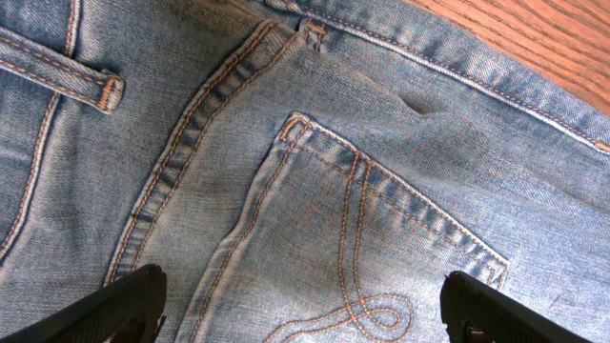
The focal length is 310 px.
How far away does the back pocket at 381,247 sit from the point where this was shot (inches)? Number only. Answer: 5.3
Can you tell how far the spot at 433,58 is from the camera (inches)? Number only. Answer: 4.8
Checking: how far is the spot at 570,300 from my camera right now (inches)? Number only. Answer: 5.9
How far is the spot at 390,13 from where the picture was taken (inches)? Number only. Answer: 4.6
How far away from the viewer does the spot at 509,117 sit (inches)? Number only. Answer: 5.2
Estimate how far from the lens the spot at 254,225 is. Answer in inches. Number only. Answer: 5.1
